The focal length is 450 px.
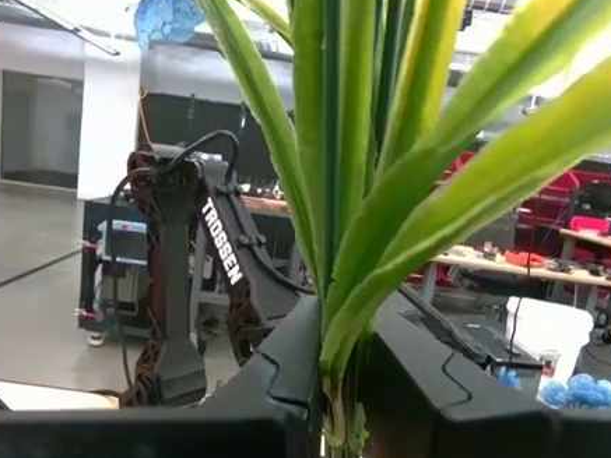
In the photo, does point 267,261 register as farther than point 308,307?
Yes

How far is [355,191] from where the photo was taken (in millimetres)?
83

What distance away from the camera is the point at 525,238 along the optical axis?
387.8 cm

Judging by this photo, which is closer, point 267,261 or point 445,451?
point 445,451

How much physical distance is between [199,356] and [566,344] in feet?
8.213

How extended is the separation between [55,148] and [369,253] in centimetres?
552.4

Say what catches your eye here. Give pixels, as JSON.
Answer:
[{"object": "blue blossom", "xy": [162, 13]}]

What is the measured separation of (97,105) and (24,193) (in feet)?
4.182

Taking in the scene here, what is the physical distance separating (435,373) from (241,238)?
1.243ft

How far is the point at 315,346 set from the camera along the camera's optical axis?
0.256 ft

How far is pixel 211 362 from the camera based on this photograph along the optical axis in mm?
2757

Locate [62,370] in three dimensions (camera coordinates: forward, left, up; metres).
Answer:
(2.281, 1.260, -0.736)

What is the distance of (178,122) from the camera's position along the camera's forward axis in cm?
468.9

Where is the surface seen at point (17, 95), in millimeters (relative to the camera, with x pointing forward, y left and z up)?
(4666, 3025, 1400)

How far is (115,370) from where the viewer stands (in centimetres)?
236.4

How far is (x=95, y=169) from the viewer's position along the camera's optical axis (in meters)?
4.866

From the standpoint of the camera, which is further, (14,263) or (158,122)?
(158,122)

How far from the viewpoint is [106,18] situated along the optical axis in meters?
4.717
